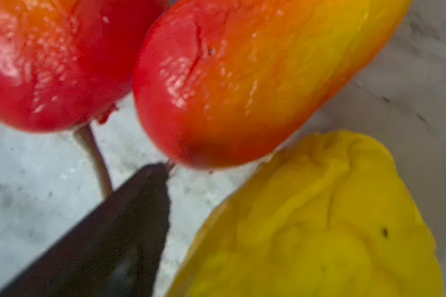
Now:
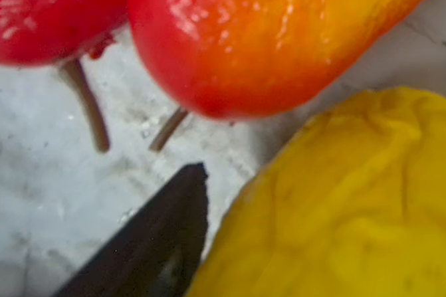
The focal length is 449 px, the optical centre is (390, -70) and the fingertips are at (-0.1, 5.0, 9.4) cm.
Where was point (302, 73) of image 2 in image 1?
[265, 132]
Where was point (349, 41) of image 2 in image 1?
[300, 107]
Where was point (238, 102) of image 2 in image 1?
[216, 157]
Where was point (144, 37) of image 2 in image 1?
[145, 109]
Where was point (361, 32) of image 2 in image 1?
[310, 100]
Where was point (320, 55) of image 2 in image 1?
[278, 119]
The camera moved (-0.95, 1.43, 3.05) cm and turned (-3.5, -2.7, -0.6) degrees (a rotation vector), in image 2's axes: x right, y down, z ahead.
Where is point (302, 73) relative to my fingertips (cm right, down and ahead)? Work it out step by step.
Match in image 1: (265, 132)
Lens distortion: small, but non-square pixels can throw off triangulation
Estimated depth ≈ 7.5 cm
Right of the camera ≈ -1.5 cm
Down from the camera ≈ 2.2 cm
From the fingertips = (right, down, depth) − fingertips = (-1.5, 2.2, 7.5) − (-0.1, 5.0, 9.4) = (-1.4, -2.8, -1.9) cm
Would closing now pinch that exact spot? no
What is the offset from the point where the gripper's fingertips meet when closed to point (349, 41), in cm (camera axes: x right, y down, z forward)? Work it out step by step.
Match in image 1: (300, 107)
Lens distortion: small, but non-square pixels can throw off triangulation
Estimated depth ≈ 7.6 cm
Right of the camera = (x − centre x) × depth ÷ focal length = (349 − 390) × 7.6 ÷ 449 = -0.7 cm
Down from the camera = (y − centre y) × depth ÷ focal length = (41 − (-70)) × 7.6 ÷ 449 = 1.9 cm
From the fingertips = (right, down, depth) − fingertips = (-0.7, 1.9, 7.6) − (-0.1, 5.0, 9.4) = (-0.6, -3.1, -1.8) cm
Would closing now pinch that exact spot? no
